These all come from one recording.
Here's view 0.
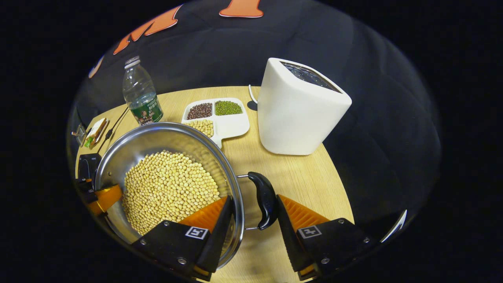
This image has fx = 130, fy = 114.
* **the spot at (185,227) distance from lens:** 64 mm
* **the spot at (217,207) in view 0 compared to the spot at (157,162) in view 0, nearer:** The spot at (217,207) in view 0
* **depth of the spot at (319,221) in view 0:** 75 mm
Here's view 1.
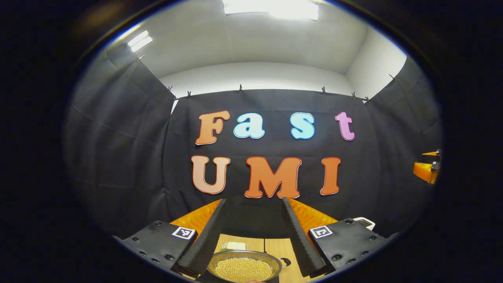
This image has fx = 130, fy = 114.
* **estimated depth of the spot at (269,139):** 824 mm
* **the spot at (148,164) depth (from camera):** 673 mm
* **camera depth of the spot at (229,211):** 697 mm
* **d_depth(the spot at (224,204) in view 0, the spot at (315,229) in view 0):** 59 mm
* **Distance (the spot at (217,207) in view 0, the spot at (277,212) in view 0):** 63 mm
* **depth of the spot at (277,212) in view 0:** 122 mm
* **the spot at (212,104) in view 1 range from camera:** 1054 mm
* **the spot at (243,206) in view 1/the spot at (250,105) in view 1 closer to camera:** The spot at (243,206) in view 1
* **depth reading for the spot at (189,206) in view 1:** 744 mm
